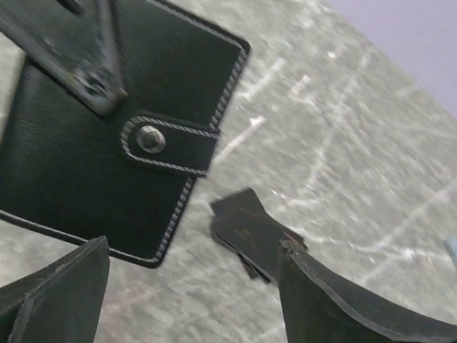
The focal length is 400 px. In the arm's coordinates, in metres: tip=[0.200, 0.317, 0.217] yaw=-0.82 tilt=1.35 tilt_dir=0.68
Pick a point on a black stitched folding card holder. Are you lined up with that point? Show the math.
Black stitched folding card holder: at (134, 66)
Spot straight below the gripper: (128, 331)
Gap right in the picture ≈ -0.028 m
Gap up in the picture ≈ 0.065 m
Picture right, in the arm's axes = (cos(yaw), sin(yaw)) = (cos(-0.82), sin(-0.82)) = (0.682, -0.731)
Picture up, in the arm's axes = (-sin(yaw), cos(yaw)) = (0.731, 0.682)
Move = gap right × picture right + gap up × picture up = -0.028 × (0.682, -0.731) + 0.065 × (0.731, 0.682) = (0.028, 0.065) m
New position = tip + move = (0.200, 0.317) + (0.028, 0.065) = (0.228, 0.382) m
Distance to move = √(0.028² + 0.065²) = 0.071 m
Lined up (within 0.02 m)? 0.071 ≥ 0.02, so no
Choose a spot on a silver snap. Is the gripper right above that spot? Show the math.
Silver snap: at (150, 139)
Spot straight below the gripper: (128, 331)
Gap right in the picture ≈ -0.018 m (measured in the arm's xy plane; from this camera angle, the point appears right of the landing spot)
Gap up in the picture ≈ 0.042 m
Picture right, in the arm's axes = (cos(yaw), sin(yaw)) = (cos(-0.82), sin(-0.82)) = (0.682, -0.731)
Picture up, in the arm's axes = (-sin(yaw), cos(yaw)) = (0.731, 0.682)
Move = gap right × picture right + gap up × picture up = -0.018 × (0.682, -0.731) + 0.042 × (0.731, 0.682) = (0.018, 0.042) m
New position = tip + move = (0.200, 0.317) + (0.018, 0.042) = (0.218, 0.359) m
Distance to move = √(0.018² + 0.042²) = 0.046 m
Lined up (within 0.02 m)? 0.046 ≥ 0.02, so no
